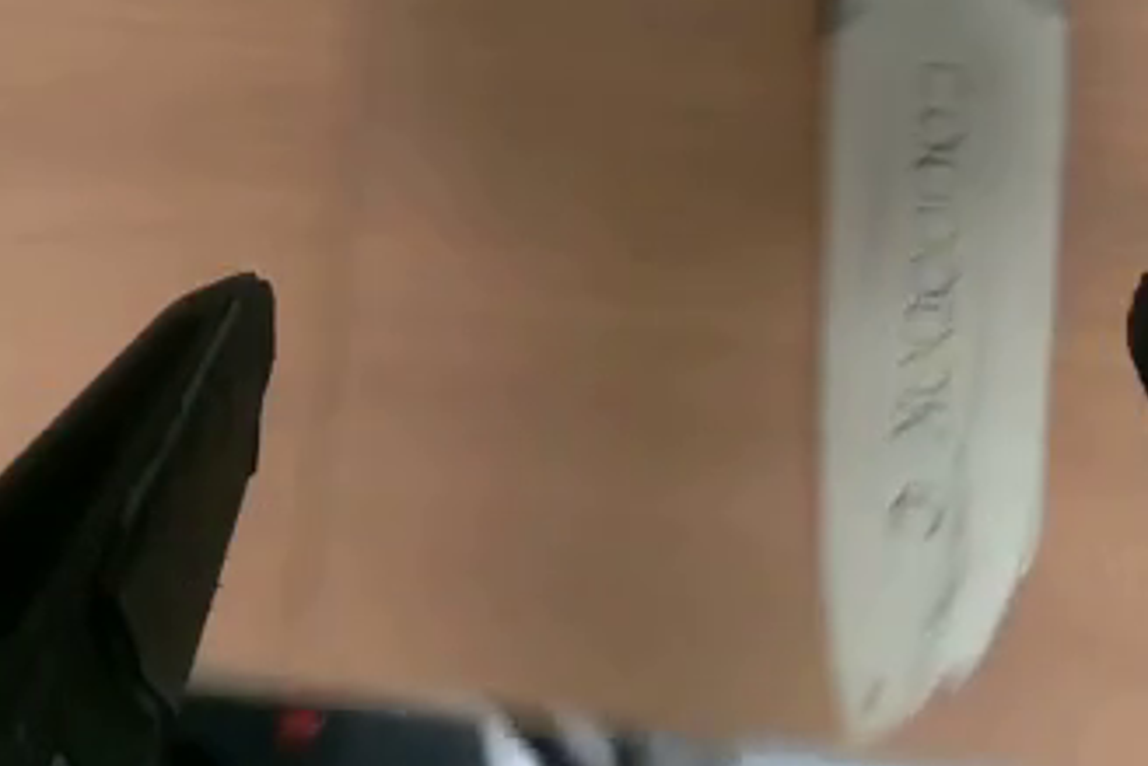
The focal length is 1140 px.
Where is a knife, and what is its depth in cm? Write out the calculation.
Location: (946, 334)
Opposite edges: (829, 220), (1063, 223)
Size in the image = sqrt((1063 - 829)^2 + (223 - 220)^2) = 234 px
True size ≈ 4.7 cm
Depth = focal length * true size / size in the image = 1140 * 4.7 / 234 = 22.9 cm
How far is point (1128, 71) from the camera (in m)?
0.220
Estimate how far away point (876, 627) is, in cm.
20.7
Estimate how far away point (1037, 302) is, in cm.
21.7
